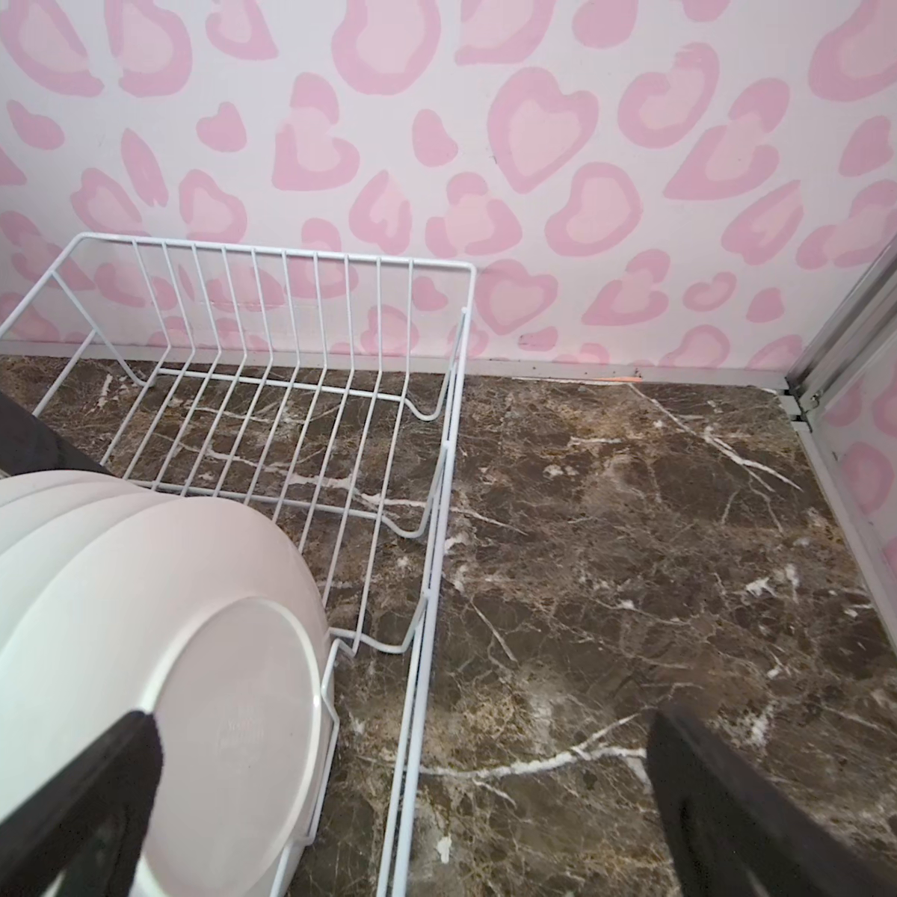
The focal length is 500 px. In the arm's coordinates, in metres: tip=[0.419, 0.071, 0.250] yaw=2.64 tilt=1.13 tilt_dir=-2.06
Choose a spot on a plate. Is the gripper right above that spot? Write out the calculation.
Plate: pixel (179, 621)
Going straight down, the gripper lands at: (413, 808)
Offset right in the image ~ -0.092 m
Offset up in the image ~ 0.053 m
Image right, in the arm's axes = (cos(yaw), sin(yaw)) = (cos(2.64), sin(2.64)) = (-0.877, 0.481)
Image up, in the arm's axes = (-sin(yaw), cos(yaw)) = (-0.481, -0.877)
Move = offset right * image right + offset up * image up = -0.092 * (-0.877, 0.481) + 0.053 * (-0.481, -0.877) = (0.055, -0.091) m
Goal = tip + move = (0.419, 0.071) + (0.055, -0.091) = (0.474, -0.020) m
Length of the move = sqrt(0.055**2 + (-0.091)**2) = 0.106 m
Lined up (within 0.02 m)? 0.106 >= 0.02, so no
